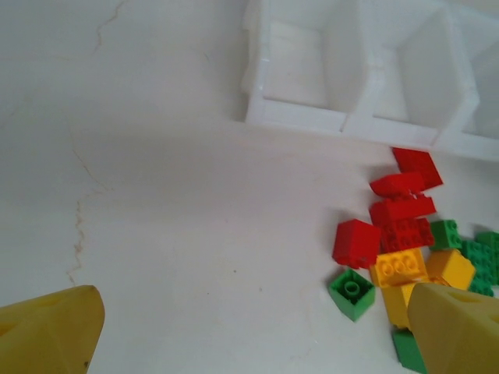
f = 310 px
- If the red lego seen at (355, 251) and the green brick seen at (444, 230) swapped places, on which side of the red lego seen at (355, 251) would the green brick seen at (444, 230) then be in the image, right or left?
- left
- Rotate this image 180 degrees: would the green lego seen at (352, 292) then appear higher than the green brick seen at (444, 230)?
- yes
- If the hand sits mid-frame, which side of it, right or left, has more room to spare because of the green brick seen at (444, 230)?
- left
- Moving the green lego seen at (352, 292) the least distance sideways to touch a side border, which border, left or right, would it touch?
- right
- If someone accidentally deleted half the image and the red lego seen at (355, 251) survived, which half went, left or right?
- left
